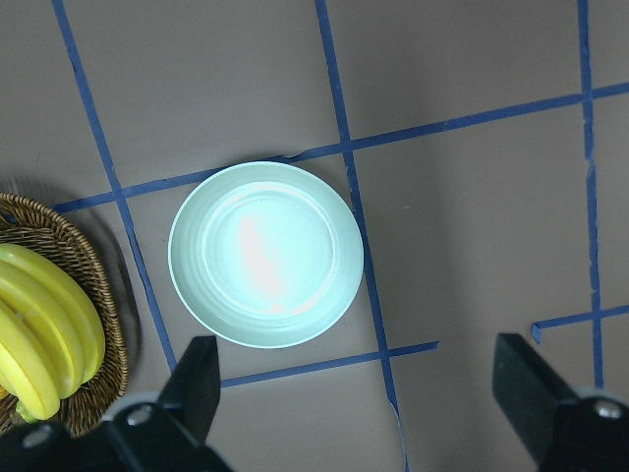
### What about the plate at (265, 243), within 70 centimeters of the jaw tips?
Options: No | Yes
Yes

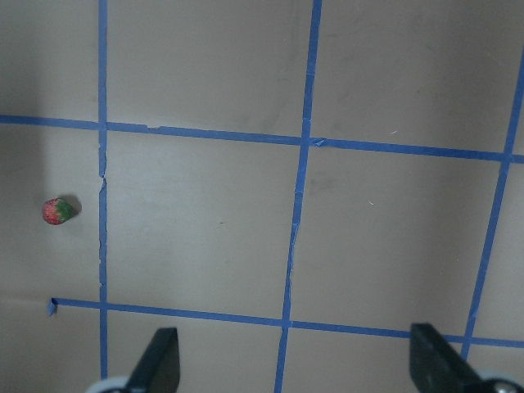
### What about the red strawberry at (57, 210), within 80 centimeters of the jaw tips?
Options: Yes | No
Yes

